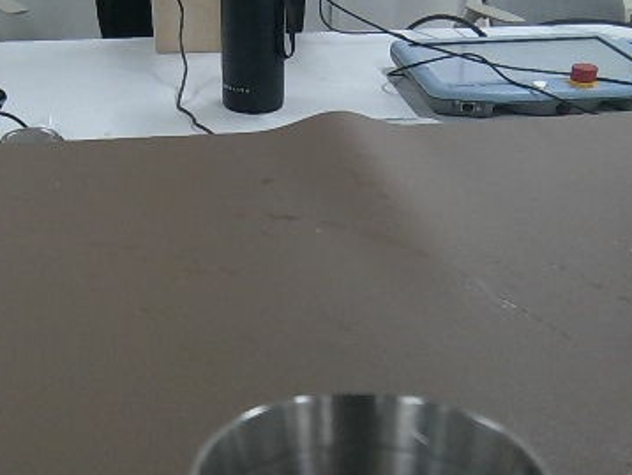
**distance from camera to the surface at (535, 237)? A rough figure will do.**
About 45 centimetres.

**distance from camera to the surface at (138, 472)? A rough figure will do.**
About 28 centimetres.

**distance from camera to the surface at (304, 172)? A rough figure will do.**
About 52 centimetres.

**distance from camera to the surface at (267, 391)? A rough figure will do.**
About 32 centimetres.

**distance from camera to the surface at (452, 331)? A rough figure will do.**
About 37 centimetres.

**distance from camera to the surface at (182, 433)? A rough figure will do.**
About 30 centimetres.

